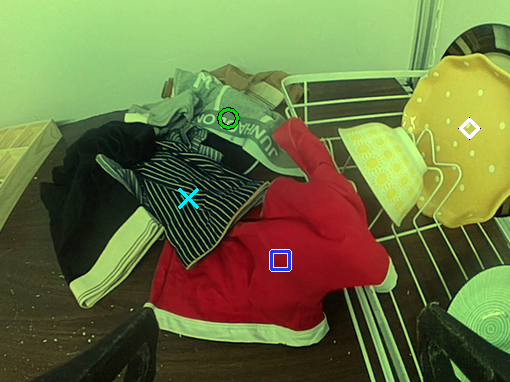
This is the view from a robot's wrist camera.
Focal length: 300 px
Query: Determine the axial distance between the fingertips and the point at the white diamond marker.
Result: 21.8 cm
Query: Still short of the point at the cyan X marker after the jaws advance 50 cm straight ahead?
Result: No
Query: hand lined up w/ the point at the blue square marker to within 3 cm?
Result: No
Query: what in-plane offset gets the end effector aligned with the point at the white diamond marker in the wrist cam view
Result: 20.5 cm to the right, 1.5 cm up
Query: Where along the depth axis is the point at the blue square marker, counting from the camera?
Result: 21.4 cm
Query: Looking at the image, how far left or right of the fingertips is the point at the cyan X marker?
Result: 11.3 cm to the left
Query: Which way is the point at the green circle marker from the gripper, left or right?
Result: Left
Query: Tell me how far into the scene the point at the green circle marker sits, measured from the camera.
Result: 43.2 cm
